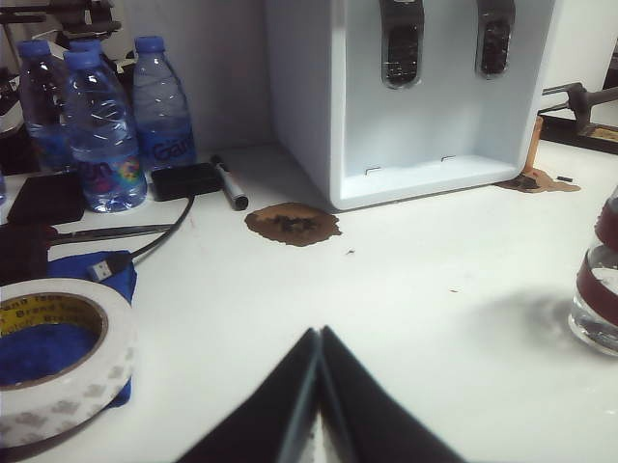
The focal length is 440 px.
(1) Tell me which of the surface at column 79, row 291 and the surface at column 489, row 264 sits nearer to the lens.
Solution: The surface at column 79, row 291
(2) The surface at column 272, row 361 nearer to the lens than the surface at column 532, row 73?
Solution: Yep
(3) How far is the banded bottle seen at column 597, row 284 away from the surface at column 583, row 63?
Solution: ~59.8cm
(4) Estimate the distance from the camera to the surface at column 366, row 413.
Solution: ~6.7cm
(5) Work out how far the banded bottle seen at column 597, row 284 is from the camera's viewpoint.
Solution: ~27.7cm
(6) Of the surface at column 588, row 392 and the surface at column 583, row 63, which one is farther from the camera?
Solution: The surface at column 583, row 63
